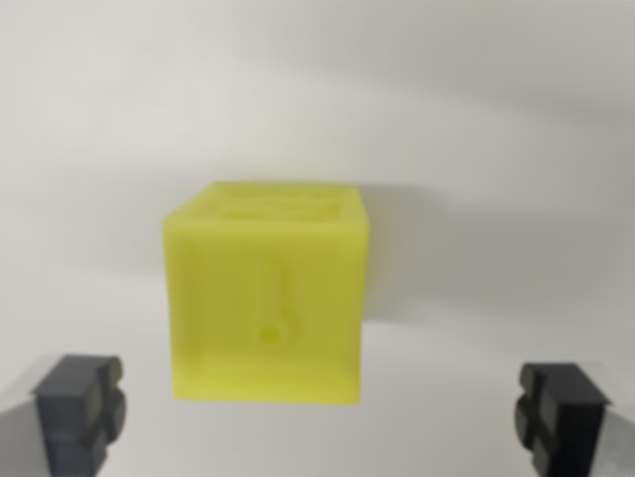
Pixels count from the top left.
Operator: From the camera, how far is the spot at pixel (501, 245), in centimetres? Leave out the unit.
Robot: 18.6
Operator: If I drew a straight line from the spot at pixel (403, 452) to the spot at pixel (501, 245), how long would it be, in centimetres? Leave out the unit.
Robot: 9.6
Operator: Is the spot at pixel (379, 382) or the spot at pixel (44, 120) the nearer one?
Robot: spot at pixel (44, 120)
